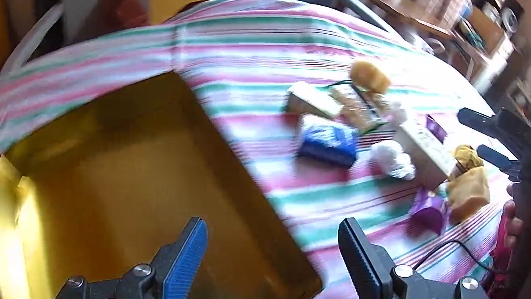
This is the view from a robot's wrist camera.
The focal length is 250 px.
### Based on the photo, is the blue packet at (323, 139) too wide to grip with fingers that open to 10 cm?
nope

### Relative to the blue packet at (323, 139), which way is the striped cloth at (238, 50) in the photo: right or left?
left

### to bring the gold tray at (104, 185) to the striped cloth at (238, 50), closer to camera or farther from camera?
farther

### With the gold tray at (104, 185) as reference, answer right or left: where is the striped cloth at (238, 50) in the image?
right

